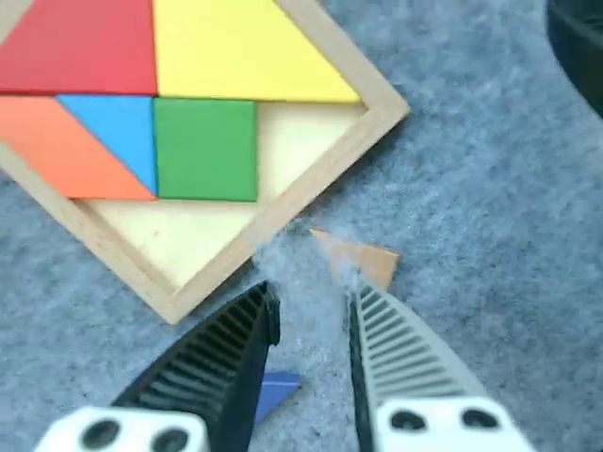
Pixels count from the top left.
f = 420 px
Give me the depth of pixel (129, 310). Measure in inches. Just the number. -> 6.8
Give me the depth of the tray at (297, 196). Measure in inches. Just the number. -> 6.1
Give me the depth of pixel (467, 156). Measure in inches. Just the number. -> 6.0
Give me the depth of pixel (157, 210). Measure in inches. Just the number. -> 6.3
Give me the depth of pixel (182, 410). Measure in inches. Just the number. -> 3.1
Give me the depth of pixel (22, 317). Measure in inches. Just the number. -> 6.9
